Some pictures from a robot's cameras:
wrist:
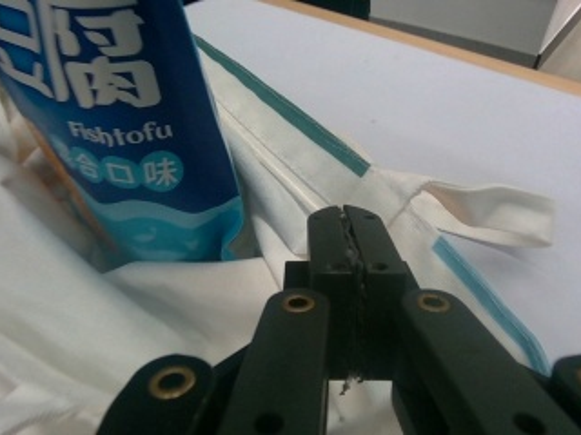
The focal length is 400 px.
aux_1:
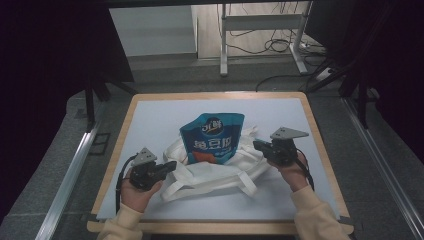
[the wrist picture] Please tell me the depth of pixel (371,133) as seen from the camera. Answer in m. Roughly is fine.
0.31m
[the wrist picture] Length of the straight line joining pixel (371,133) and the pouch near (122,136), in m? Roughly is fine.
0.21m
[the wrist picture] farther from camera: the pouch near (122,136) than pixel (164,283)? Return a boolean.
false
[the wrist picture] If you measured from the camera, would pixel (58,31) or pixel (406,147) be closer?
pixel (58,31)
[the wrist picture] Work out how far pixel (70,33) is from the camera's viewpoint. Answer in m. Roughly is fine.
0.12m
